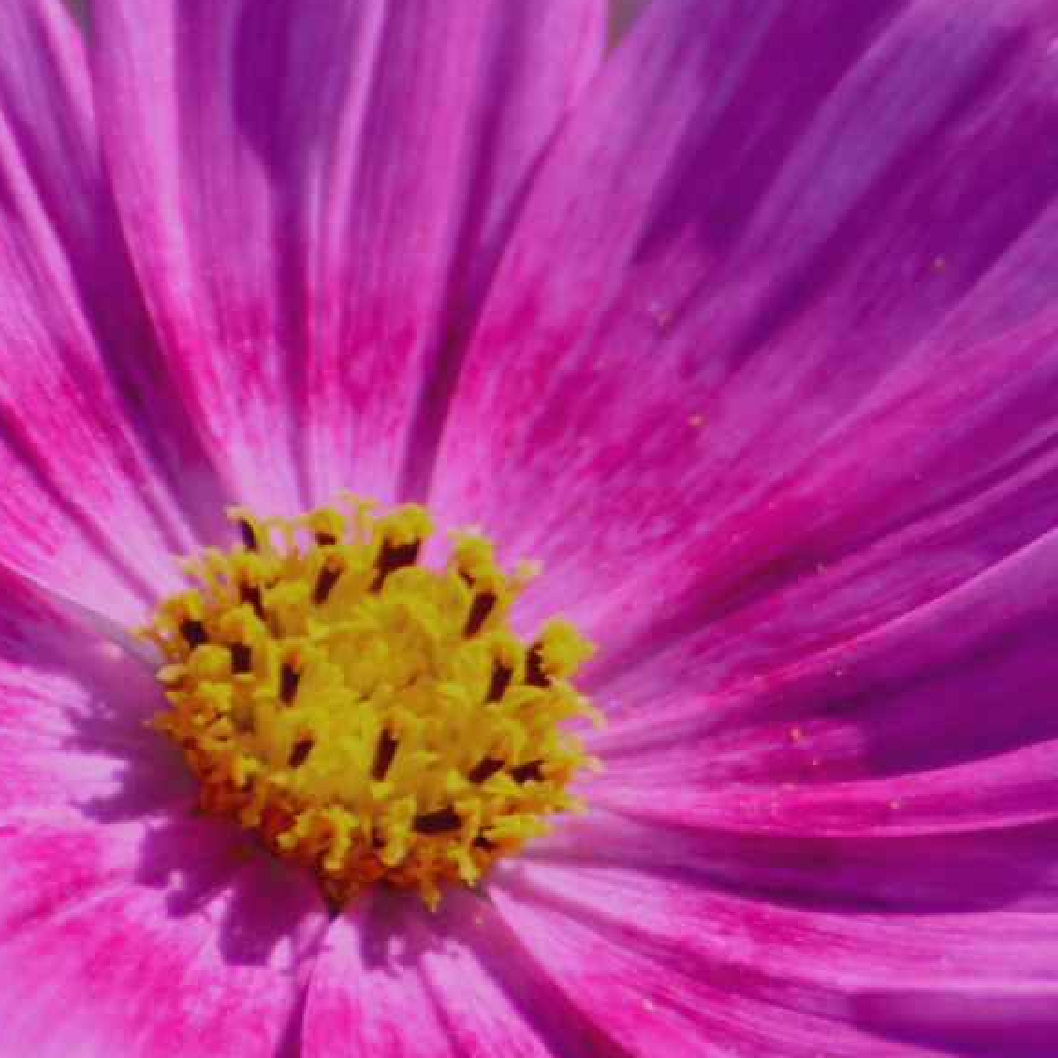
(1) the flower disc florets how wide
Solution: 1.4 cm
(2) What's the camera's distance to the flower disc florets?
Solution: 11.0 cm
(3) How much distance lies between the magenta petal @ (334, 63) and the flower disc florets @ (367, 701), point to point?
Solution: 2.1 cm
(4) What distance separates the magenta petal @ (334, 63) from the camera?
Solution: 11.6 cm
